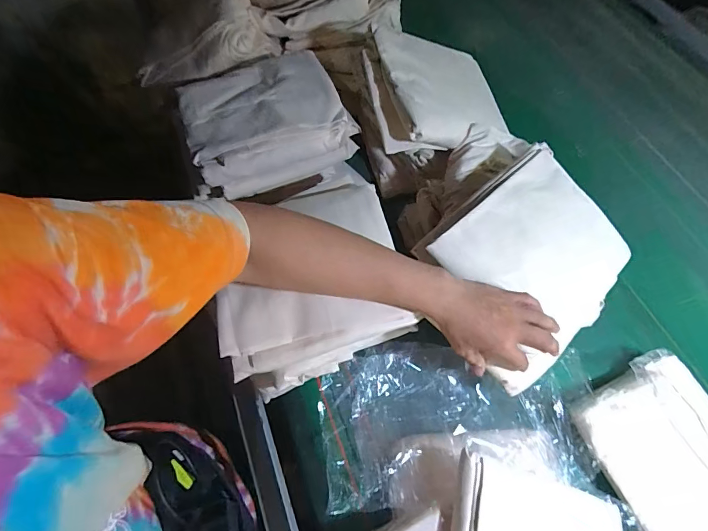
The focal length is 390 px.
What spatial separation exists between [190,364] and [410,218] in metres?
0.53

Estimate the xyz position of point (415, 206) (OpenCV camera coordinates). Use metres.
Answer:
(0.103, -0.097, 0.645)

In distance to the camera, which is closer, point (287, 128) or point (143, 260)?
point (143, 260)

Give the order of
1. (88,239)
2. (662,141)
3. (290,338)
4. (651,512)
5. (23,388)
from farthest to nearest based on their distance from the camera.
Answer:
1. (662,141)
2. (651,512)
3. (290,338)
4. (88,239)
5. (23,388)

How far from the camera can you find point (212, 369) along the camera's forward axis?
0.80 metres

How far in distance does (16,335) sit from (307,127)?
0.42m

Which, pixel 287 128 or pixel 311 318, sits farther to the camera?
pixel 287 128

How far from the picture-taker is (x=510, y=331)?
0.44m

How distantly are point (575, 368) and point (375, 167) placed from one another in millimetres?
477

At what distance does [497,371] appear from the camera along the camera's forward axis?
0.49 meters

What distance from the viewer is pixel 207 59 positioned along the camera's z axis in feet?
2.07

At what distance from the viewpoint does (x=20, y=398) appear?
0.21 meters

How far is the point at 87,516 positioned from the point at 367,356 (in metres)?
0.37

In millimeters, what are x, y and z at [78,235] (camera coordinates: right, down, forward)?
(-175, -19, 248)

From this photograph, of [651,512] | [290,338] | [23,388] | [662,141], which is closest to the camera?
[23,388]

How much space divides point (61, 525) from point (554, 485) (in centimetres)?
49.2

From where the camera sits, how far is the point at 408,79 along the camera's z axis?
22.69 inches

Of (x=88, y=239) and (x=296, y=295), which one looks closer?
(x=88, y=239)

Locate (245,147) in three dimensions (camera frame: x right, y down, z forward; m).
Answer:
(-0.145, -0.158, 0.524)

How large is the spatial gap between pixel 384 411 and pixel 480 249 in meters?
0.27

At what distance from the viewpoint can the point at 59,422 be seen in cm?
24.3

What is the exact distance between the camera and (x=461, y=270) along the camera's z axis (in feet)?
1.55

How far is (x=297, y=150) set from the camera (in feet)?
1.83
